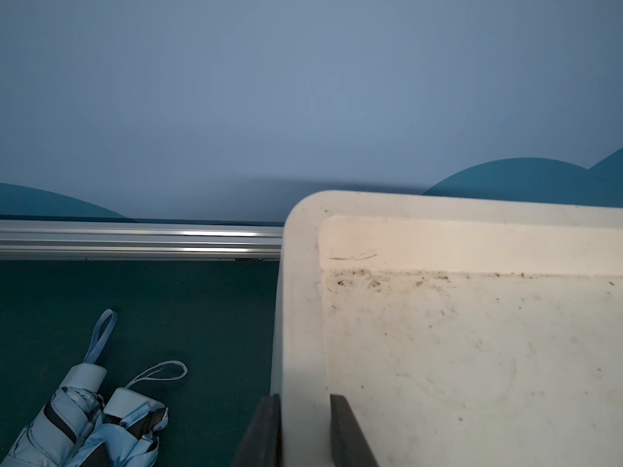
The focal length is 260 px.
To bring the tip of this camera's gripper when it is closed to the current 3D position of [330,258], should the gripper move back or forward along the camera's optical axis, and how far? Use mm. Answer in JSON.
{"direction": "forward", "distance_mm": 52}

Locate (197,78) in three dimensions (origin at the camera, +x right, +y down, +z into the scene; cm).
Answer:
(-10.6, -13.4, 25.1)

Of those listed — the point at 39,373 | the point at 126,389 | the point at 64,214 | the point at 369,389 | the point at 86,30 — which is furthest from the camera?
the point at 64,214

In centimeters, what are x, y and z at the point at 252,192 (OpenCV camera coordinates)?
(-7.9, -5.0, 35.3)

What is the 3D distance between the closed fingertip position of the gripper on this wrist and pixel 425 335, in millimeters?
77

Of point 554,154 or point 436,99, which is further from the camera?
point 554,154

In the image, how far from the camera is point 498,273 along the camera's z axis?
6.38 inches

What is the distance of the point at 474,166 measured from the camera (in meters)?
0.354

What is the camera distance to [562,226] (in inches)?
5.59

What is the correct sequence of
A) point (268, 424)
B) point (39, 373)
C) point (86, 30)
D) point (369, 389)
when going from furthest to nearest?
1. point (39, 373)
2. point (86, 30)
3. point (369, 389)
4. point (268, 424)

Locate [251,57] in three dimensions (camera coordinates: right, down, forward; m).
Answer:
(-0.054, -0.145, 0.243)

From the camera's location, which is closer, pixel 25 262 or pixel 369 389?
pixel 369 389

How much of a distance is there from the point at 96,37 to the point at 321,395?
0.302m

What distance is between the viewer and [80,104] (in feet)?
0.842

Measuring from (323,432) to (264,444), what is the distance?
0.90 inches

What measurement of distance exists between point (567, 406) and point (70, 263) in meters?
0.534

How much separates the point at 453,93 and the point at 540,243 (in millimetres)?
195

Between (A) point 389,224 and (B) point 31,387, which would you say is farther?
(B) point 31,387

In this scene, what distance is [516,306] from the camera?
0.152 m

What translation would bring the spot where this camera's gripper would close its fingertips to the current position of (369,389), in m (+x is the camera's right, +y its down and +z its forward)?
(0.029, 0.009, 0.025)

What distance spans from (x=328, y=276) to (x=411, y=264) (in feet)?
0.161

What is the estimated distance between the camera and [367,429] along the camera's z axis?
10.5 centimetres

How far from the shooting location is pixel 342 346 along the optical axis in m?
0.126

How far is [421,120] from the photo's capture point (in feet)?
0.990

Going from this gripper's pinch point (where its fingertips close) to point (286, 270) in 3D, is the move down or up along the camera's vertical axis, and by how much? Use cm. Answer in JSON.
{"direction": "up", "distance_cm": 4.2}

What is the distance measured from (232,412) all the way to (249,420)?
0.022m

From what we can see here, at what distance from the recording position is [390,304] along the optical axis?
0.143 metres
